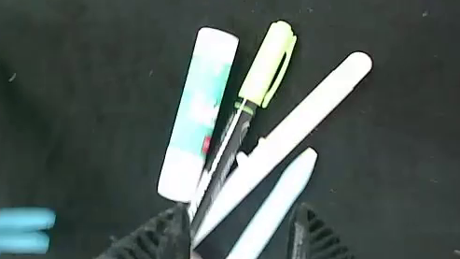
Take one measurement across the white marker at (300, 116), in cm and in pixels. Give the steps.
True size ≈ 10.6 cm
Opposite edges: (211, 206), (365, 53)
Size in pixels = √((365 − 211)² + (206 − 53)²) = 217 px
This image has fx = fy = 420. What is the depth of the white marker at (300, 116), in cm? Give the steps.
Distance from the camera = focal length × true size ÷ size in pixels = 420 × 10.6 ÷ 217 = 20.5 cm
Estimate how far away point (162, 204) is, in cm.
22.9
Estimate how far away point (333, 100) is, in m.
0.205
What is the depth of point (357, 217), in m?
0.219
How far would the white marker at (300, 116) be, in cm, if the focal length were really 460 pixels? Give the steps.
Distance from the camera = focal length × true size ÷ size in pixels = 460 × 10.6 ÷ 217 = 22.5 cm
